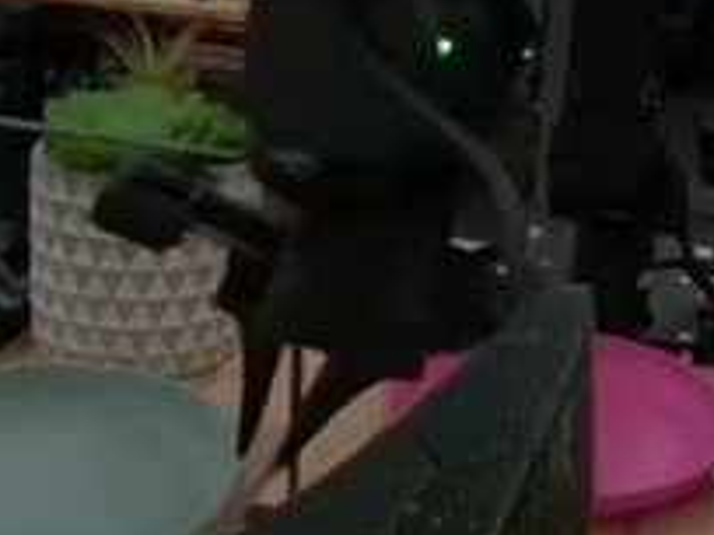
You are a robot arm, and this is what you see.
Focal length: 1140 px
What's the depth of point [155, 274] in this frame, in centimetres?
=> about 68.3 cm
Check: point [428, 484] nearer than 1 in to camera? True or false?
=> false
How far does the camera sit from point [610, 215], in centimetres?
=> about 73.6 cm
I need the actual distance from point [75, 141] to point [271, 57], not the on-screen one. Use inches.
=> about 13.8 in
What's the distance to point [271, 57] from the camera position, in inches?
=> about 13.5 in
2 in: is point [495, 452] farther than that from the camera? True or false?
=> true
